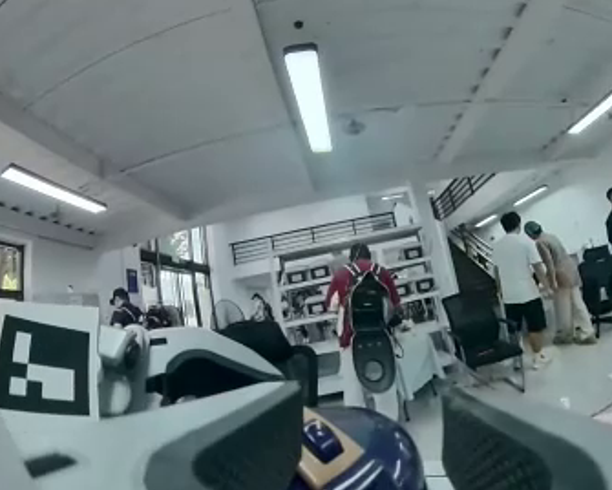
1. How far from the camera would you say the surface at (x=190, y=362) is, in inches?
8
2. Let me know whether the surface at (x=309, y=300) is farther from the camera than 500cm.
Nope
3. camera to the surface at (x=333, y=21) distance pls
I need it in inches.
60
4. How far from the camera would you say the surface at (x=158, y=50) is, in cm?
156
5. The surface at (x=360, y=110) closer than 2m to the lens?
Nope
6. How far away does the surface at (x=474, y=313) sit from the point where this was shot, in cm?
219
